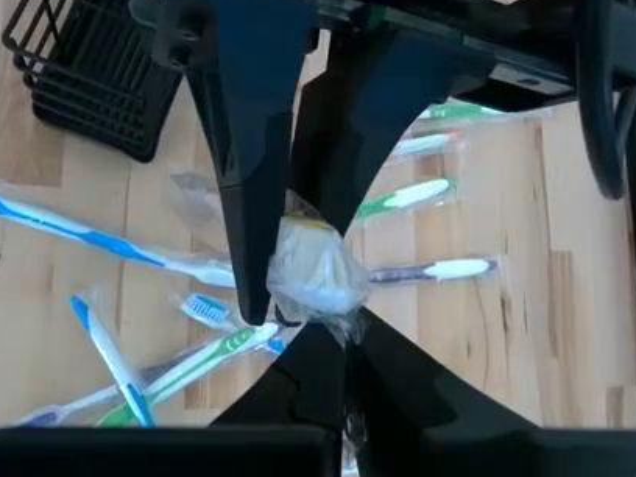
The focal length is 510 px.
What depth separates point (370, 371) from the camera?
0.258ft

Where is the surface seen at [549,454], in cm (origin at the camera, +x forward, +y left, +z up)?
(3.6, -1.6, -1.5)

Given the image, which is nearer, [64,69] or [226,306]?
[64,69]

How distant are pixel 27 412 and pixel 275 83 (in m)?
0.293

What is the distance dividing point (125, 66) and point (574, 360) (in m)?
0.424

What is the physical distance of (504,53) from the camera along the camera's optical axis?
0.140 m

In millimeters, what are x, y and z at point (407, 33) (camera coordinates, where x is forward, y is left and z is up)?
(114, -20, 46)

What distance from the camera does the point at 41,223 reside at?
0.321 m

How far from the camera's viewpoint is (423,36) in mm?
116

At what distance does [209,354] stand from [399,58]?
25.2 centimetres

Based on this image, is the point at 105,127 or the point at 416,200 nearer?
the point at 105,127

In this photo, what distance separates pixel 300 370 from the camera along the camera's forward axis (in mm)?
73

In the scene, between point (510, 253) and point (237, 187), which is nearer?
point (237, 187)

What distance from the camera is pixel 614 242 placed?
471mm

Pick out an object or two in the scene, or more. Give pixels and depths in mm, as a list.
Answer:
- bunched wrapper [310,273]: 118 mm

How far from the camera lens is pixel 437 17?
5.11 inches

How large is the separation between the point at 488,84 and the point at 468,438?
0.147 meters

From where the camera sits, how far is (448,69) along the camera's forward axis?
12.2 cm
